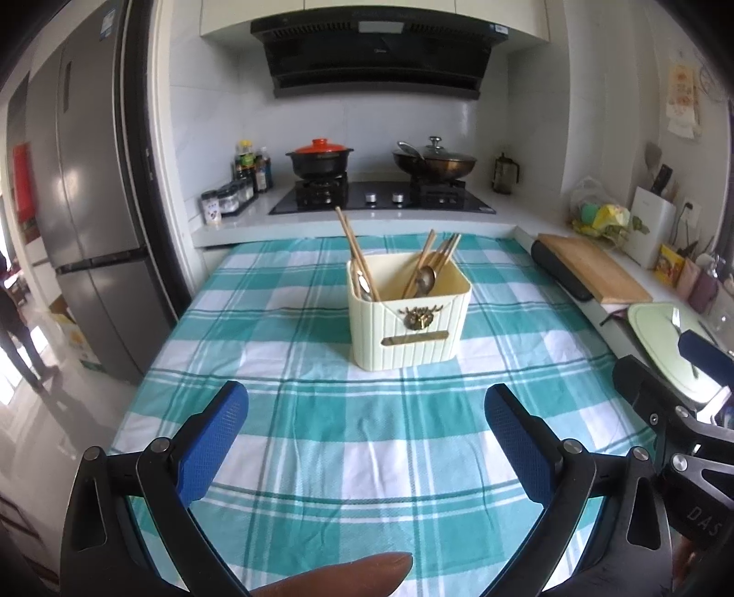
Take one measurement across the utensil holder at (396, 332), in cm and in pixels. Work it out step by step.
True size ≈ 15.7 cm
Opposite edges: (349, 314), (467, 308)
Size in pixels = √((467 − 349)² + (314 − 308)²) = 118 px
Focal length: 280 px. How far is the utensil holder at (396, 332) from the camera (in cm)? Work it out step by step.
Distance from the camera = focal length × true size ÷ size in pixels = 280 × 15.7 ÷ 118 = 37.3 cm
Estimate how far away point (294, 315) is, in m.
0.515
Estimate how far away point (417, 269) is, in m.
0.425
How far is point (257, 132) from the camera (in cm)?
106.2
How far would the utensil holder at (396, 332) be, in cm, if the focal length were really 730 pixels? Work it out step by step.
Distance from the camera = focal length × true size ÷ size in pixels = 730 × 15.7 ÷ 118 = 97.1 cm
